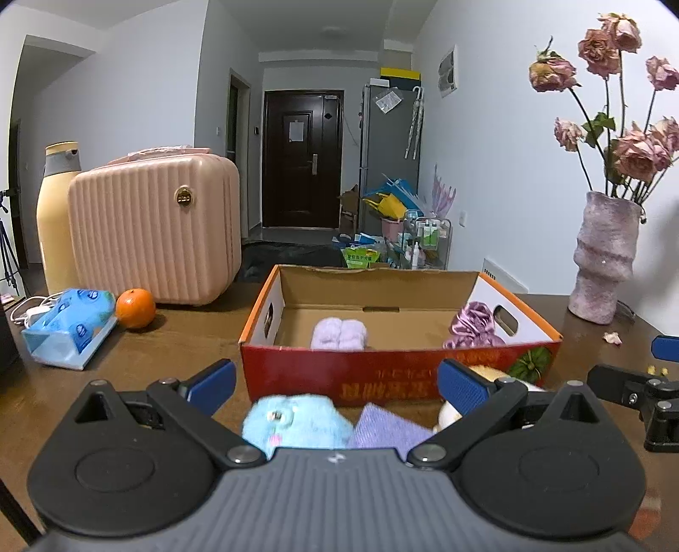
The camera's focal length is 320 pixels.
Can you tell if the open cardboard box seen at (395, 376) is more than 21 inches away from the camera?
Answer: no
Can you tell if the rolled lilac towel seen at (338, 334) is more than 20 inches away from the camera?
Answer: no
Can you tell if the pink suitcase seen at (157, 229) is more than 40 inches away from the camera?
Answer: no
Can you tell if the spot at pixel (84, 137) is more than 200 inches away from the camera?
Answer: no
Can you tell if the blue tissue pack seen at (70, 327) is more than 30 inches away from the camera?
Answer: no
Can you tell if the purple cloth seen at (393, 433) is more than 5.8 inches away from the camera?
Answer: yes
